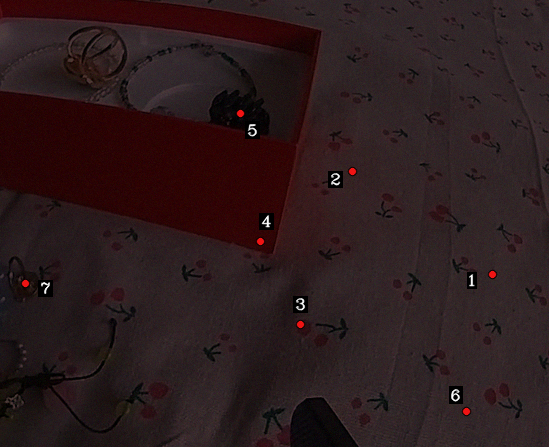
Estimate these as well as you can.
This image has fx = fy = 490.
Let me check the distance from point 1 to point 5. About 5.1 in
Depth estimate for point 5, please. About 7.1 in
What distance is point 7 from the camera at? About 7.0 in
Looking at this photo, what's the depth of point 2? About 9.3 in
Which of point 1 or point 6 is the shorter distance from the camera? Point 6
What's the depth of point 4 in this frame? About 7.8 in
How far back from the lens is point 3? About 7.1 in
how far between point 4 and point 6 About 4.1 in
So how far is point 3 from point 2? About 3.5 in
